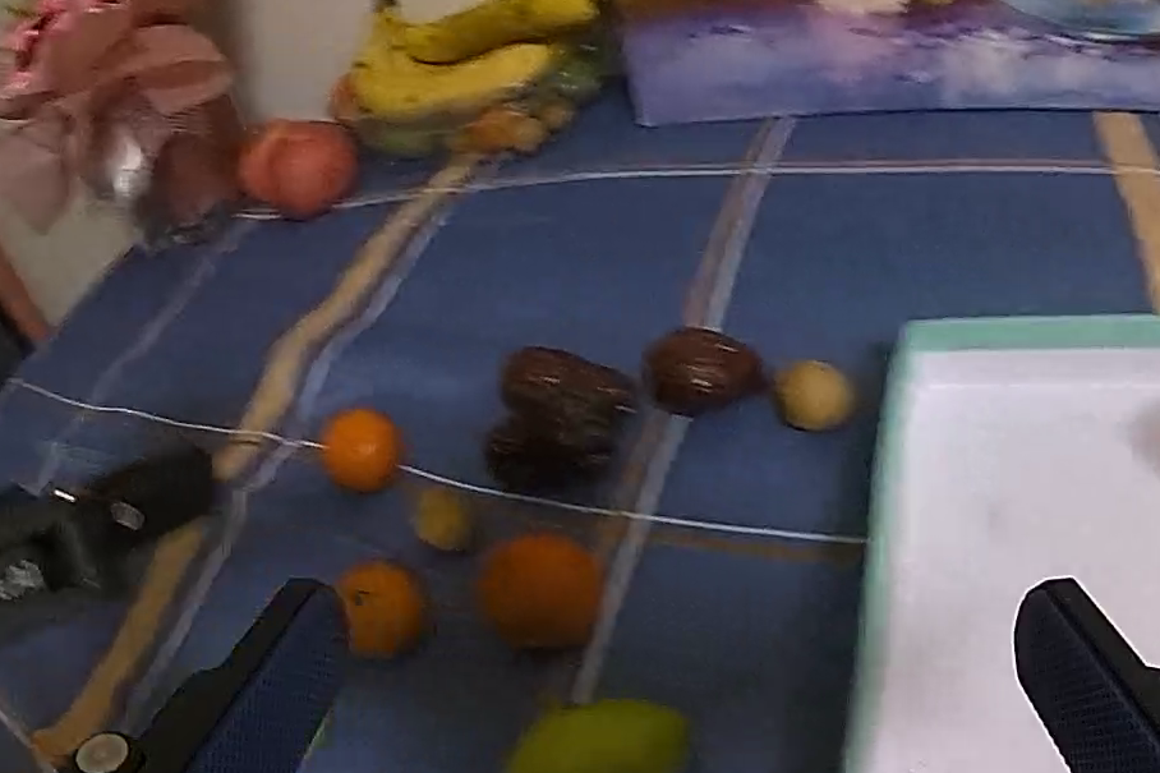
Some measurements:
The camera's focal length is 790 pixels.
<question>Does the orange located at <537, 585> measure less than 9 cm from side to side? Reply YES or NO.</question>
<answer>YES</answer>
